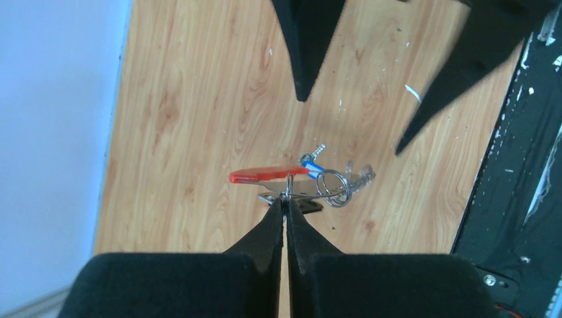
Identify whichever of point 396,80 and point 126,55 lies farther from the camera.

Point 126,55

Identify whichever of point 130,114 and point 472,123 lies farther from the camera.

Point 130,114

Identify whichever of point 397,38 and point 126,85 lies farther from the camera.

Point 126,85

